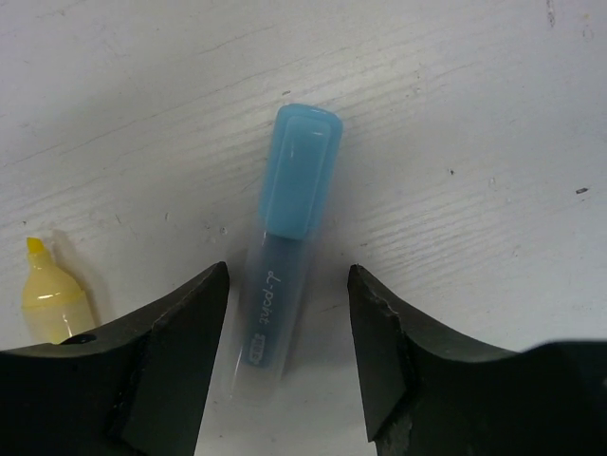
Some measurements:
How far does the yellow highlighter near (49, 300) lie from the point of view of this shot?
Around 5.6 inches

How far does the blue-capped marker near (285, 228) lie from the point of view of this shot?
Around 5.1 inches

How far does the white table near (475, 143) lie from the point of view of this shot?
Around 5.5 inches

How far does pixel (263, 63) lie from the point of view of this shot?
Around 5.2 inches

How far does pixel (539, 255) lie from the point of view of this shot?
Around 5.8 inches

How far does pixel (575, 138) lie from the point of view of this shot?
Around 5.4 inches

